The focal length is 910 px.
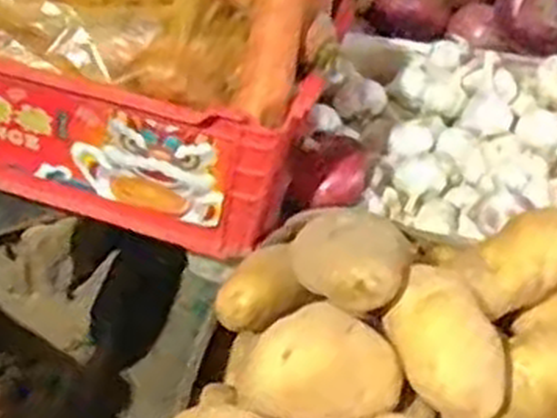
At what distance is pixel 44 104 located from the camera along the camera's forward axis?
0.719m

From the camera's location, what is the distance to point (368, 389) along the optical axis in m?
0.619

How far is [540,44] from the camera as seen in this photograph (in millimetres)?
1031

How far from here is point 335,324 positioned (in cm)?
61.5

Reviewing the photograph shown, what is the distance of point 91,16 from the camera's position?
2.267ft

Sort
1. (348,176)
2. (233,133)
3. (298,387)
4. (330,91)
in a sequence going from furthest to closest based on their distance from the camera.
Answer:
(330,91) > (348,176) > (233,133) > (298,387)

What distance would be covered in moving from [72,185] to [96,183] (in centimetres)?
2.6

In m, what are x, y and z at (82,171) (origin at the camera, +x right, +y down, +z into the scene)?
(-0.163, -0.031, 0.749)

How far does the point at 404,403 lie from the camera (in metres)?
0.651

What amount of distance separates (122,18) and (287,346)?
0.285 metres

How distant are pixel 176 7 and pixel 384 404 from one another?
34.5 cm

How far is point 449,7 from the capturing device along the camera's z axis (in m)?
1.117

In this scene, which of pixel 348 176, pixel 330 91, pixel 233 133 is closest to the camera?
pixel 233 133

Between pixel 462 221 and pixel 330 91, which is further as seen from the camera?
pixel 330 91

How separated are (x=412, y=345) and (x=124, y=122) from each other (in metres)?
0.277

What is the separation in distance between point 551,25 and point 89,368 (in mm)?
638

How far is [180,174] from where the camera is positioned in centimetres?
73.6

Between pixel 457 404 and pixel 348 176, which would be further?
pixel 348 176

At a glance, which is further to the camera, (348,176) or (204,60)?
(348,176)

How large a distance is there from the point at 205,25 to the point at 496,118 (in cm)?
36.2

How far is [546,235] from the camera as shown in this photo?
0.720 metres

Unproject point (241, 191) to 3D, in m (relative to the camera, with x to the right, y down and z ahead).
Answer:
(-0.030, -0.014, 0.734)

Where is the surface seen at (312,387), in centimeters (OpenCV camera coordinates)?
(2.2, 11.6, 60.3)
